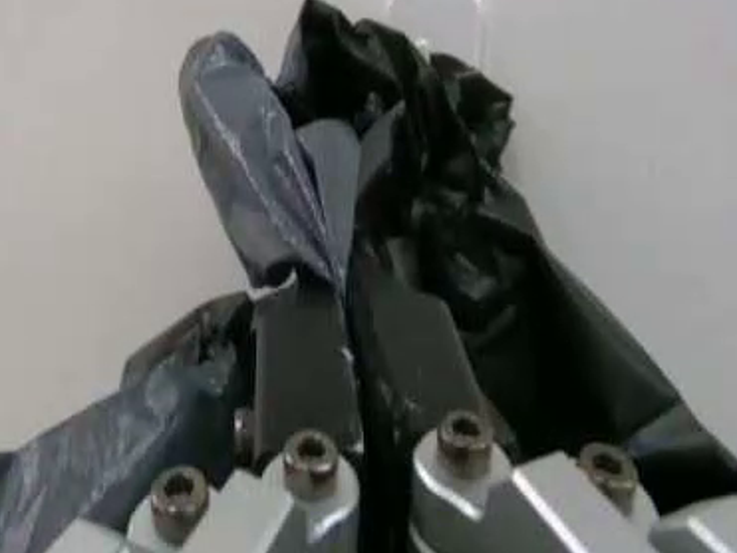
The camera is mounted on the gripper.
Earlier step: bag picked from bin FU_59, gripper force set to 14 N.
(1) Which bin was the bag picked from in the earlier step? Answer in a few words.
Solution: Bin FU_59
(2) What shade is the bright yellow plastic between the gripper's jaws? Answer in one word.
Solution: Black
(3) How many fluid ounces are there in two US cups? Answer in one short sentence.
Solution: Two US cups hold 16 US fluid ounces.
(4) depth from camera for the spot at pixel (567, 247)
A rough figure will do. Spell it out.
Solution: Thirty-four centimetres
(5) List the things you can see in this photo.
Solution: There is a gripper with bolts and dark jaws, crumpled shiny black plastic, and a pale plain background.
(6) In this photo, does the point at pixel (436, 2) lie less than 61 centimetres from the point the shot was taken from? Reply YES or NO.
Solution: YES
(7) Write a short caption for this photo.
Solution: Gripper holding crumpled black plastic
